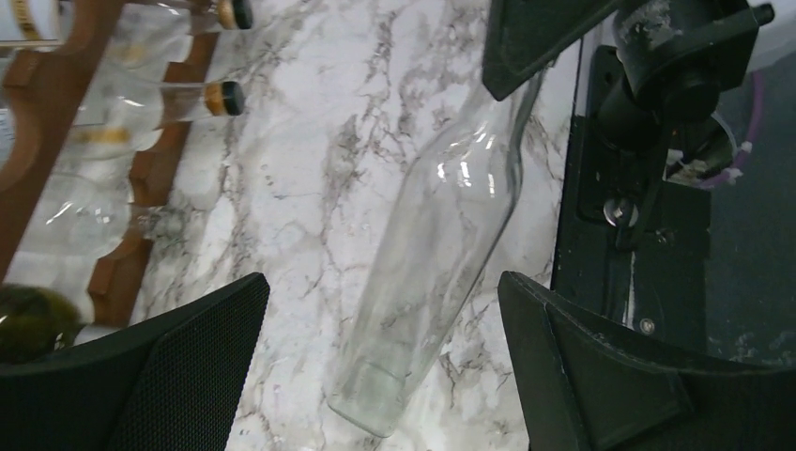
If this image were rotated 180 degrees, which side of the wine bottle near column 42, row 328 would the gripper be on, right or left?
Left

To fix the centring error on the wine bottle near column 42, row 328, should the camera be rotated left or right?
Left

